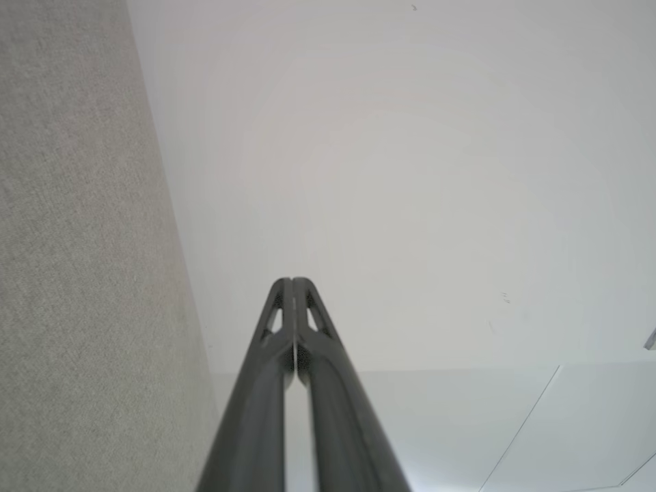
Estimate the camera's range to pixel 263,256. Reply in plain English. Roughly 66.7 cm from the viewpoint.
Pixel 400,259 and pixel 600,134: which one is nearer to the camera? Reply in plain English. The nearer one is pixel 600,134.
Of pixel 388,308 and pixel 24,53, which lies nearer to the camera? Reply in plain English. Pixel 24,53.
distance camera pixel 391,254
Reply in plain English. The depth is 65.4 cm.
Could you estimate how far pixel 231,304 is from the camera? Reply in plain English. The depth is 74.2 cm.
